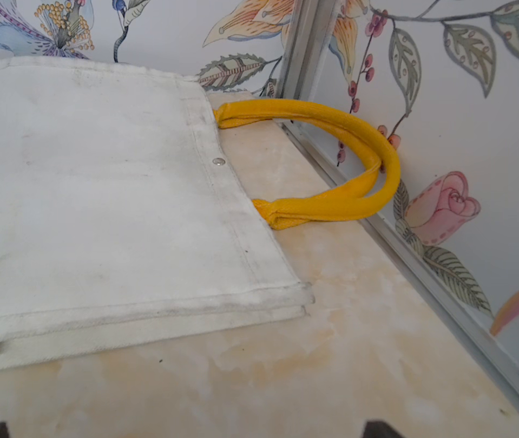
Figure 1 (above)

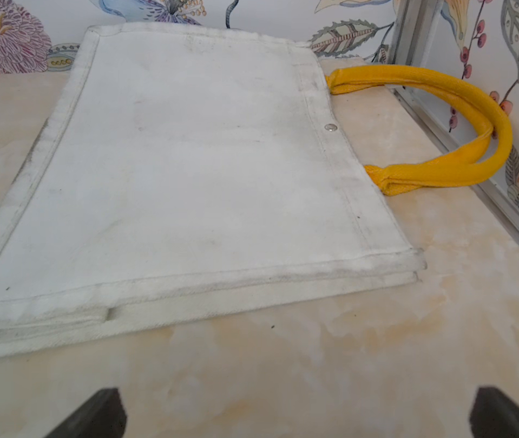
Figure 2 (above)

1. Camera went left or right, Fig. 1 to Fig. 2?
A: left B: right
A
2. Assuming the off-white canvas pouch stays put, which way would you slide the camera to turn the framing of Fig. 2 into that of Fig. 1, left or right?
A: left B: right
B
